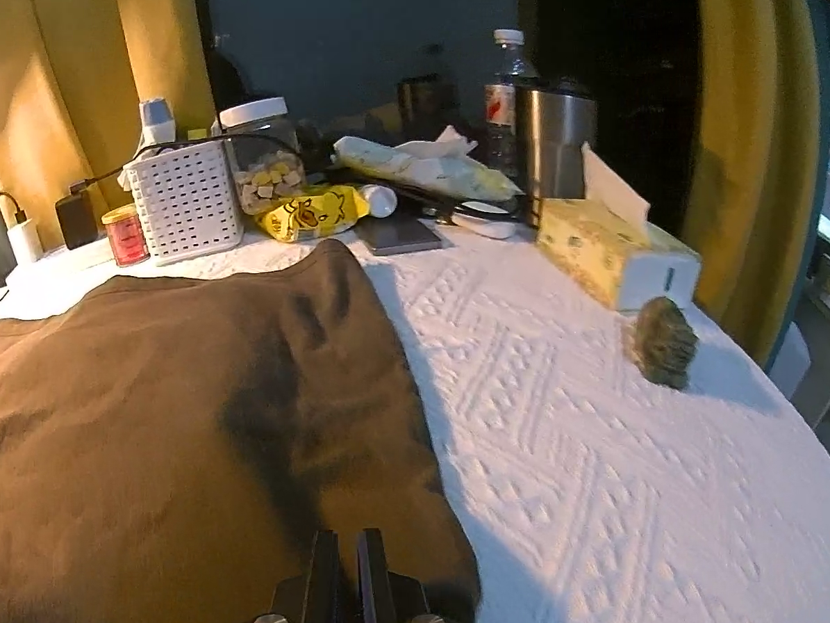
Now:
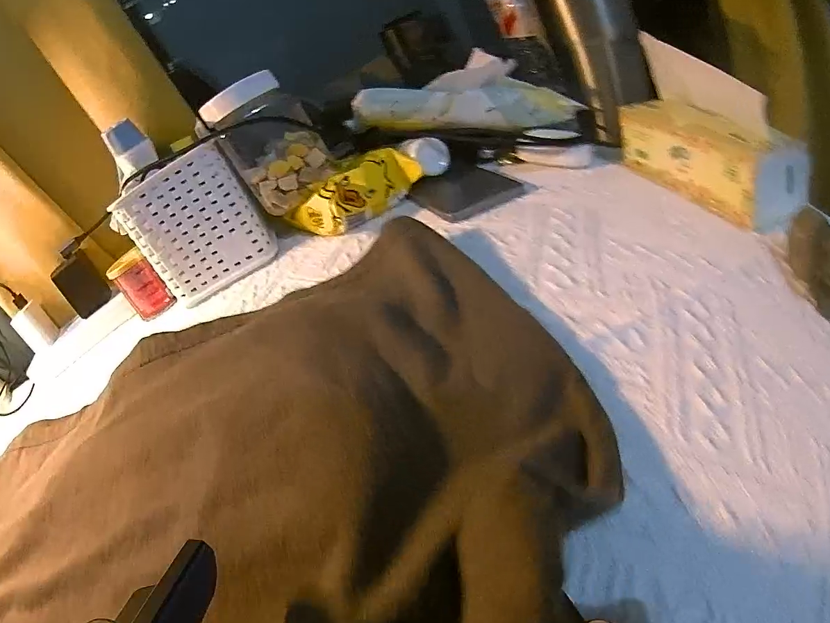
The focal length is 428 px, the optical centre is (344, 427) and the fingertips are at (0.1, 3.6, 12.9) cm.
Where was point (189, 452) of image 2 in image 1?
[131, 354]
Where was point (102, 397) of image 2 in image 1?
[71, 309]
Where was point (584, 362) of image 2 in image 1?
[414, 359]
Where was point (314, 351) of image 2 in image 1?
[236, 311]
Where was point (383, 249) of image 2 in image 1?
[312, 260]
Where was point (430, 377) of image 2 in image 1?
[306, 346]
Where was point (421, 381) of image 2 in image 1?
[300, 347]
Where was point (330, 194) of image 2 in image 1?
[292, 209]
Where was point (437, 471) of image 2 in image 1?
[287, 404]
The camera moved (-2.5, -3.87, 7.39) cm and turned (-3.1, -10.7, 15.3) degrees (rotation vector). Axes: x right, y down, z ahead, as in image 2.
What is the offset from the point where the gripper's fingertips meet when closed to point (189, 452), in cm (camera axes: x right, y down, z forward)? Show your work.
Same point in image 1: (131, 354)
Lens distortion: significant, but it mostly cancels in the depth
With the camera's turn undone = (131, 354) rotated by (3.1, 10.7, -15.3) degrees = (208, 381)
Parallax in y = 381 − 452 = -71 px
Pixels from centre = 381 − 427 = -46 px
Depth = (focal length × move down − pixels from centre × move ahead) ÷ parallax = (428 × (-3.87) − (-46) × 7.39) ÷ (-71) = (-1656.36 − (-339.94)) ÷ (-71) = -1316.42 ÷ (-71) = 18.5 cm
Right of the camera ≈ -7.0 cm
Down from the camera ≈ 1.1 cm
From the fingertips = (right, down, depth) − fingertips = (-7.0, 1.1, 18.5) − (0.1, 3.6, 12.9) = (-7.1, -2.5, 5.6) cm
If I closed now, would that point be between the fingertips? no
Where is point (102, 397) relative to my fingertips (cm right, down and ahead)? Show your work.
Same point in image 1: (71, 309)
Lens distortion: too large to triangulate
Depth by eye ≈ 26.7 cm
Right of the camera ≈ -17.1 cm
Down from the camera ≈ -2.1 cm
From the fingertips = (right, down, depth) − fingertips = (-17.1, -2.1, 26.7) − (0.1, 3.6, 12.9) = (-17.2, -5.7, 13.8) cm
If I closed now, would that point be between the fingertips? no
